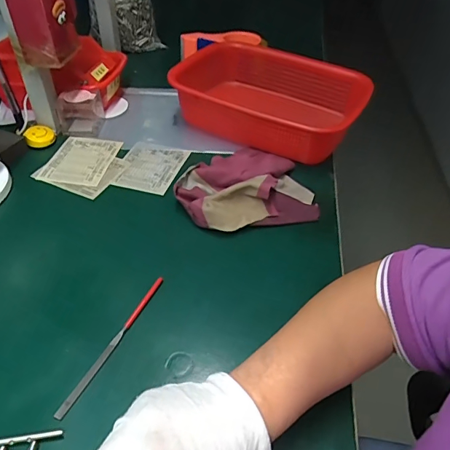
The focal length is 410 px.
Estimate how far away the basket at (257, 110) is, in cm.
67.0
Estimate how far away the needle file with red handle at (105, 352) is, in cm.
38.6
